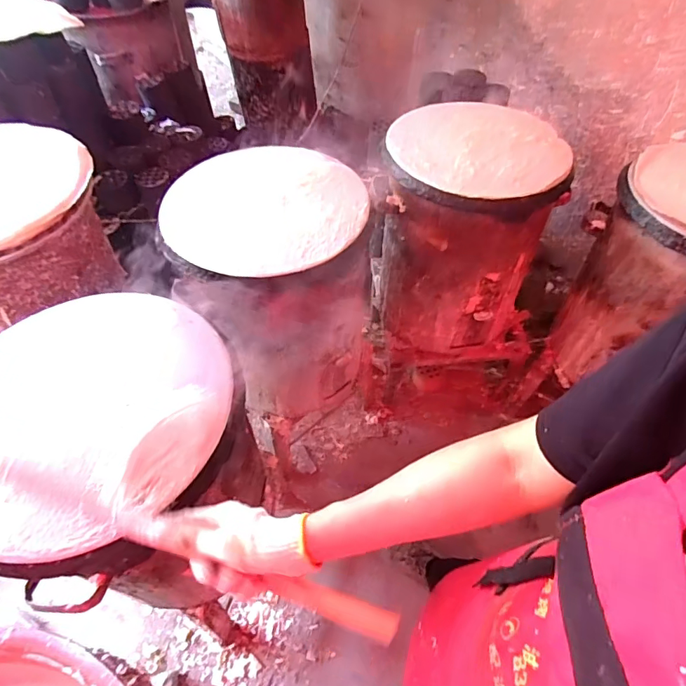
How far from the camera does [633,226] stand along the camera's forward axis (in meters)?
0.905

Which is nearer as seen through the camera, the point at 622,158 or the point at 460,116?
the point at 460,116

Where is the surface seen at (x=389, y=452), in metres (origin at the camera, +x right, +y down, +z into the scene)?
(0.155, 0.365, 1.524)

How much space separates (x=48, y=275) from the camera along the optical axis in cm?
86.1

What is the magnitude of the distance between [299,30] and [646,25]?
1.381 metres

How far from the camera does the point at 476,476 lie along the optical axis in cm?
38.6

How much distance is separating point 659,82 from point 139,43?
1.702m

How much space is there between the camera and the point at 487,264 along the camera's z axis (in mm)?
1031

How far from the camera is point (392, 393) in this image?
1.583 metres

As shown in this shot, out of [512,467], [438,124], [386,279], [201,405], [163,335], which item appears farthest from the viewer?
[386,279]

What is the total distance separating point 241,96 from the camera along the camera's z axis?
2.184m

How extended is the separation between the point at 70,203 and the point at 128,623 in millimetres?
1039

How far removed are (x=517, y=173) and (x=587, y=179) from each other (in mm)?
1019

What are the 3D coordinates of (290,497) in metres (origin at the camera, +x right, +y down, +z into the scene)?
(-0.160, 0.466, 1.382)

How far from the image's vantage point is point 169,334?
2.167 ft

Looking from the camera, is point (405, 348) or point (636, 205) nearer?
point (636, 205)

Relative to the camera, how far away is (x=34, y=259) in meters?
0.828

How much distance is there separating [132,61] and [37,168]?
855 mm

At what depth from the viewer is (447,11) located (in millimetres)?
1736

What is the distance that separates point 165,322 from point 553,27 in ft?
5.387

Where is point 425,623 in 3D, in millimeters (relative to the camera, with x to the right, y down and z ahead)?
(128, 438, 715)

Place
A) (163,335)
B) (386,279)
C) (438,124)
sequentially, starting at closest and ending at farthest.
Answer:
1. (163,335)
2. (438,124)
3. (386,279)

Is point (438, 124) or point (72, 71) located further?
point (72, 71)
